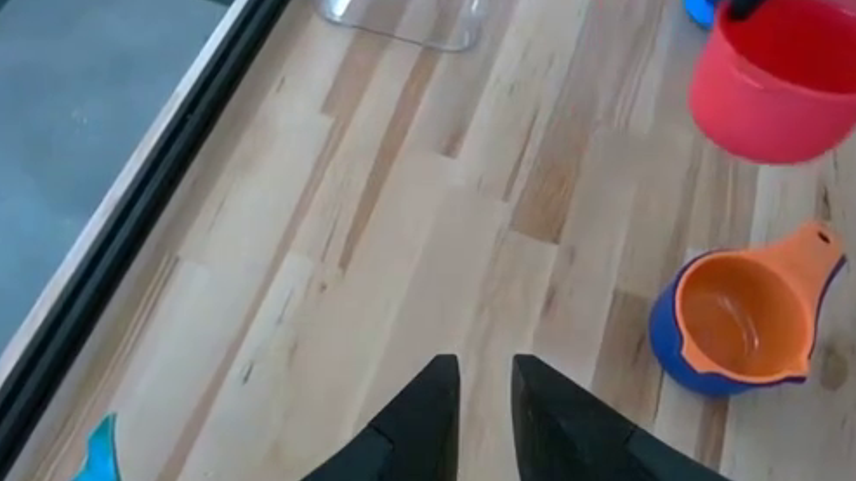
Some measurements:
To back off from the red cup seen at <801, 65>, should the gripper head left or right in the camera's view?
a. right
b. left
b.

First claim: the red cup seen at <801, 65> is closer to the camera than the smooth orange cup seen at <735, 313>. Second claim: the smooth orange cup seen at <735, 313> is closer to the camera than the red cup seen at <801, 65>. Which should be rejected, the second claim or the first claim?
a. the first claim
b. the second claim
b.

